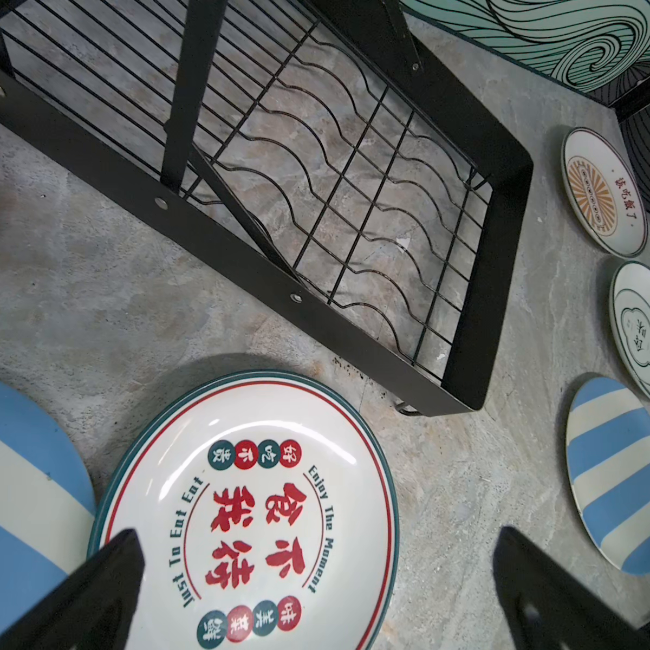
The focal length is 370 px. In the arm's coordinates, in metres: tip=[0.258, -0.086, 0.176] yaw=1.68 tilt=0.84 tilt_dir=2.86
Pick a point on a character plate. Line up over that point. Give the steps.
Character plate: at (255, 494)
Going straight down, the gripper lands at: (213, 488)
Offset right in the image: about 0.029 m
Offset up in the image: about -0.005 m
Image right, in the arm's axes = (cos(yaw), sin(yaw)) = (cos(1.68), sin(1.68)) = (-0.109, 0.994)
Image up, in the arm's axes = (-sin(yaw), cos(yaw)) = (-0.994, -0.109)
Move = offset right * image right + offset up * image up = 0.029 * (-0.109, 0.994) + (-0.005) * (-0.994, -0.109) = (0.002, 0.029) m
Goal = tip + move = (0.258, -0.086) + (0.002, 0.029) = (0.260, -0.057) m
Length of the move = sqrt(0.002^2 + 0.029^2) = 0.029 m
Lined up before the move (within 0.02 m)? 0.029 >= 0.02, so no
